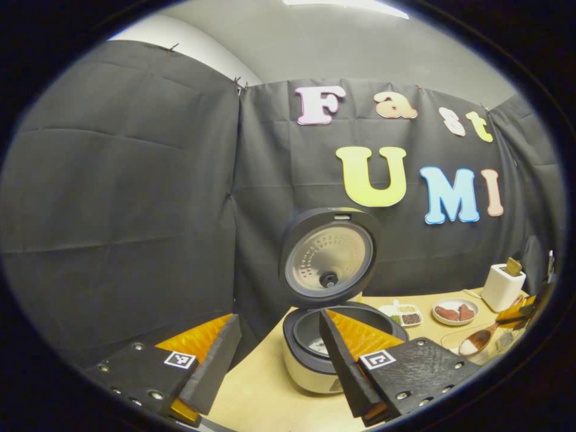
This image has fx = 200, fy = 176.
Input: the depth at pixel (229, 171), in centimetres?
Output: roughly 95.7cm
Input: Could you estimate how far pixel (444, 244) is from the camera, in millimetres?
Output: roughly 723mm
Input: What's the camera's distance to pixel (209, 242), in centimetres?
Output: roughly 80.2cm
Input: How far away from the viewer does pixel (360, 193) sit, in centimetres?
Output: roughly 83.6cm
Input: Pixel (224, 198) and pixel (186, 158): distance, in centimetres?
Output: roughly 29.7cm
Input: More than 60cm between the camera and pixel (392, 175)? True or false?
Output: true
